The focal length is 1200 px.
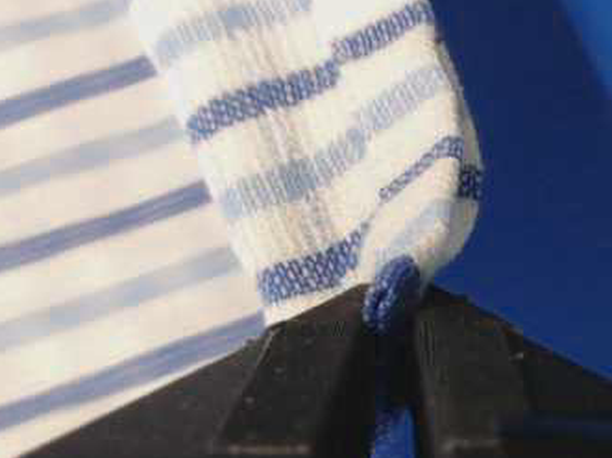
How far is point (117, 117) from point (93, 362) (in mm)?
45

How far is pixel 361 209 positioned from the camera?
19.1 centimetres

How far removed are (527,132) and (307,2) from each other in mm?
50

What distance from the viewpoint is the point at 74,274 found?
212 mm

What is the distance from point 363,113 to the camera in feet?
0.629

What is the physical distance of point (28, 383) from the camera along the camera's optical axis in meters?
0.206

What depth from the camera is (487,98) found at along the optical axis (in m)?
0.225

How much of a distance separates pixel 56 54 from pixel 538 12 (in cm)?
9.1

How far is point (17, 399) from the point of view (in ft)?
0.672

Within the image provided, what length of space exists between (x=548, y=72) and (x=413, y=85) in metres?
0.052

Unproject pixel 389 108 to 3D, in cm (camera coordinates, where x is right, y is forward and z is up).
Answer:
(1.3, 18.7, 1.9)

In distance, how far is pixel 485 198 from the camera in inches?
8.58

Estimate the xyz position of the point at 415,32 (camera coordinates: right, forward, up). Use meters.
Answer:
(0.017, 0.185, 0.030)

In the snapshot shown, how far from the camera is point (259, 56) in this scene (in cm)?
20.4

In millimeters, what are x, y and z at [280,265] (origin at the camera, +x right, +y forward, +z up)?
(-4, 195, -6)

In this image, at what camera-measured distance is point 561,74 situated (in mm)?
226

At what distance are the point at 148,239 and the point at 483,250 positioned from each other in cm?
5.9
